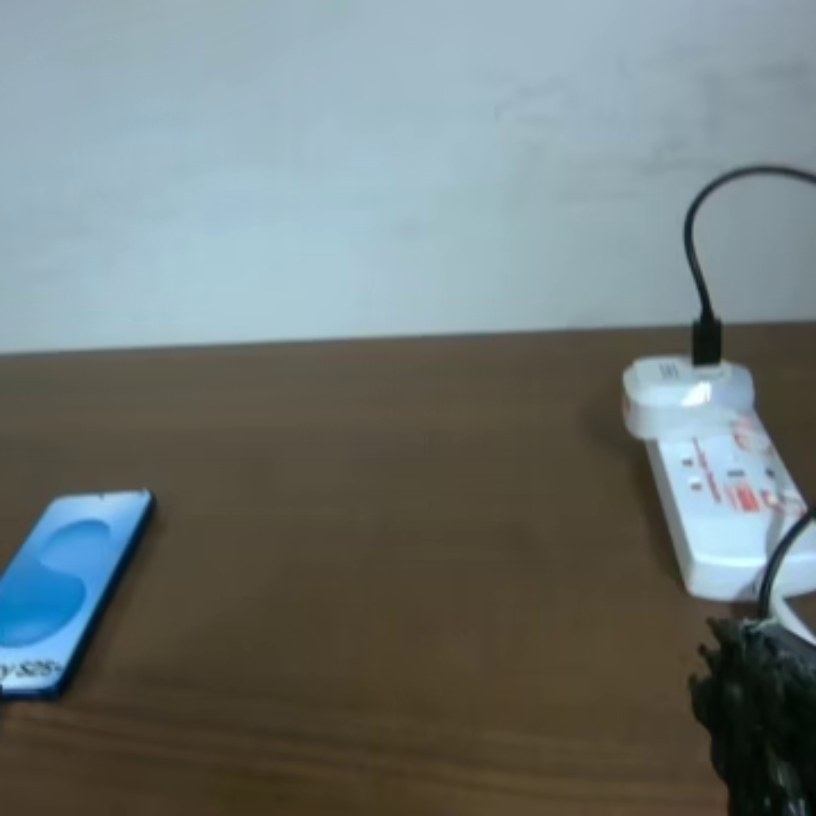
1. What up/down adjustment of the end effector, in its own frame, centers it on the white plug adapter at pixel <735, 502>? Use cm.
down by 13.1
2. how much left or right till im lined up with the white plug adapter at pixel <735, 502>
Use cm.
right by 20.1
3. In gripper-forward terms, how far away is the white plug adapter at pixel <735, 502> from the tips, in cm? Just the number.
25.2
